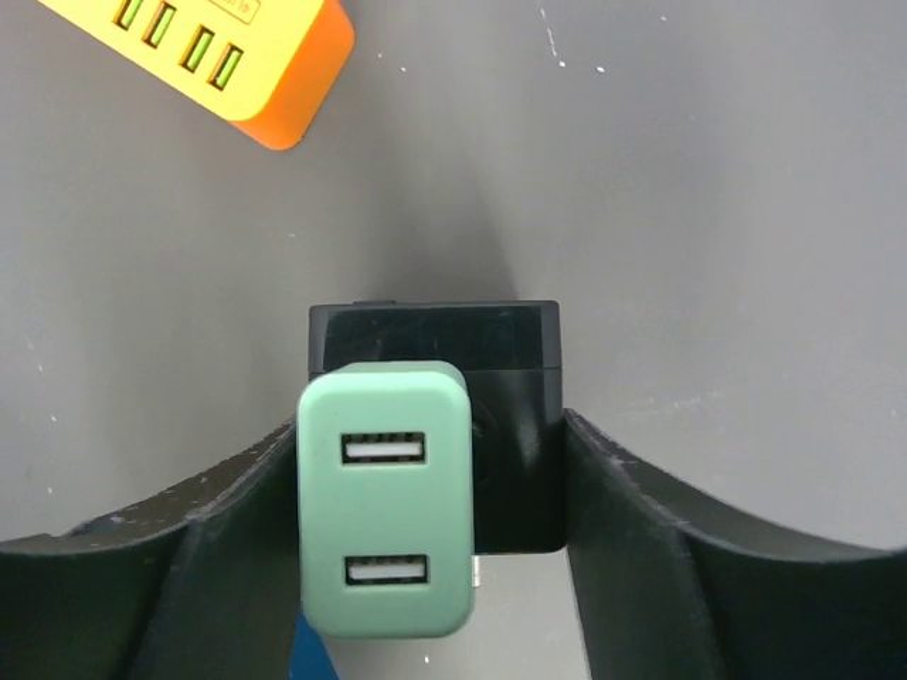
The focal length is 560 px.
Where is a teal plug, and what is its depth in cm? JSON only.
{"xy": [386, 428], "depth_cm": 9.4}
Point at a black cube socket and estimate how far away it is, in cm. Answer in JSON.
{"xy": [502, 346], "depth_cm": 12.7}
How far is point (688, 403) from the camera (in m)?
0.186
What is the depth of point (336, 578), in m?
0.093
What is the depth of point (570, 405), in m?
0.188
